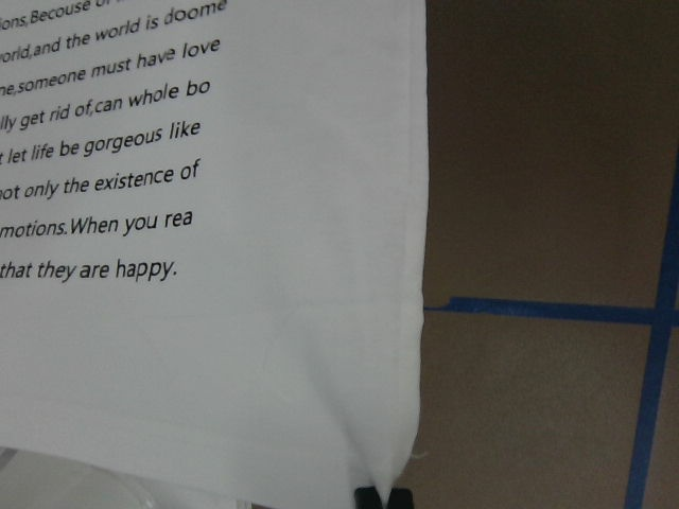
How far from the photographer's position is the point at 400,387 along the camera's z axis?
0.170 metres

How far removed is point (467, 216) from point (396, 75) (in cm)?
11.8

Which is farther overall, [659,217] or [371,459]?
[659,217]

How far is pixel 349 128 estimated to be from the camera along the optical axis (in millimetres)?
195

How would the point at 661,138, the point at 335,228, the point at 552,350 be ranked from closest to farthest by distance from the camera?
the point at 335,228, the point at 661,138, the point at 552,350

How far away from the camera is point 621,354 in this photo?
0.285 meters

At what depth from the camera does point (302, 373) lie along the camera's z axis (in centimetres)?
17.9

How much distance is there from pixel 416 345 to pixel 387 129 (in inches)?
3.28

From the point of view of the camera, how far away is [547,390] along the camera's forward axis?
30.0 cm

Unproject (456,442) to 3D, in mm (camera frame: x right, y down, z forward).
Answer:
(76, 124, 321)

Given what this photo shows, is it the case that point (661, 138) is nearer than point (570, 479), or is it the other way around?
point (661, 138)

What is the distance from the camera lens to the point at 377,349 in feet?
0.568

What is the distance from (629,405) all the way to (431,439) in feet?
0.397

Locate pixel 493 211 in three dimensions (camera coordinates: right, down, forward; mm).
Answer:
(89, -24, 285)

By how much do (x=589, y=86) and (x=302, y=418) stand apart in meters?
0.225

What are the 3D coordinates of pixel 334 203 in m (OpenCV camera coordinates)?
(-0.002, -0.019, 0.190)

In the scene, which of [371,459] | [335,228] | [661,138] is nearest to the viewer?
[371,459]

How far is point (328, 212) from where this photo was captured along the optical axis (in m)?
0.190

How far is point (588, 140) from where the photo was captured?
0.874ft

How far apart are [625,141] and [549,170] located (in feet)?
0.132

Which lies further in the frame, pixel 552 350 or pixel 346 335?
pixel 552 350

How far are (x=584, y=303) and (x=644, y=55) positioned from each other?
13.6 centimetres

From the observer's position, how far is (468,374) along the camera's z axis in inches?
12.17
